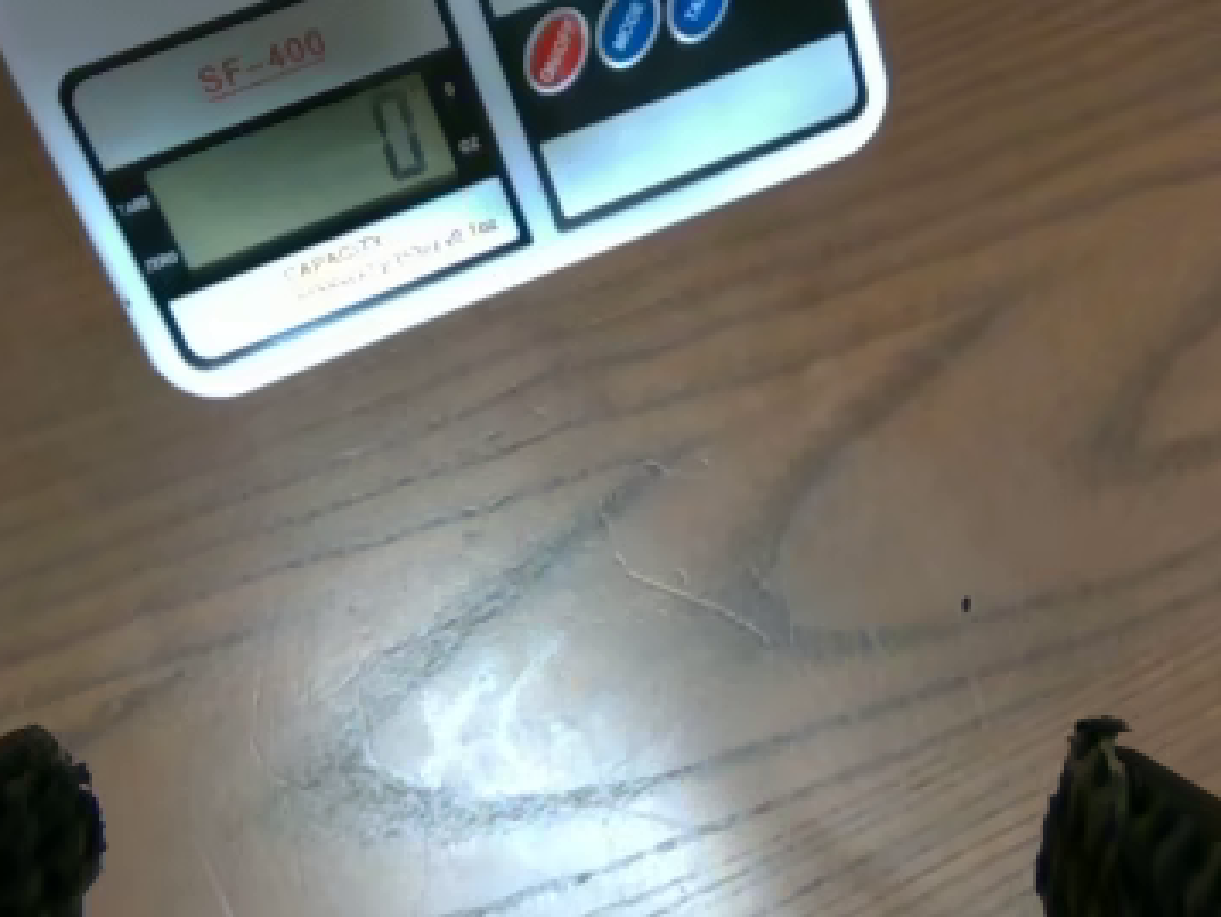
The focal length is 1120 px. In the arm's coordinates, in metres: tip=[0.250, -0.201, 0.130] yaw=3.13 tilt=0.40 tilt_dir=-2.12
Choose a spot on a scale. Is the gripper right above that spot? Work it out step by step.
Scale: at (415, 70)
Spot straight below the gripper: (433, 507)
Error right in the picture ≈ -0.005 m
Error up in the picture ≈ 0.083 m
Picture right, in the arm's axes = (cos(yaw), sin(yaw)) = (cos(3.13), sin(3.13)) = (-1.000, 0.012)
Picture up, in the arm's axes = (-sin(yaw), cos(yaw)) = (-0.012, -1.000)
Move = error right × picture right + error up × picture up = -0.005 × (-1.000, 0.012) + 0.083 × (-0.012, -1.000) = (0.004, -0.083) m
Target = tip + move = (0.250, -0.201) + (0.004, -0.083) = (0.254, -0.284) m
Distance to move = √(0.004² + (-0.083)²) = 0.083 m
Lined up (within 0.02 m)? 0.083 ≥ 0.02, so no
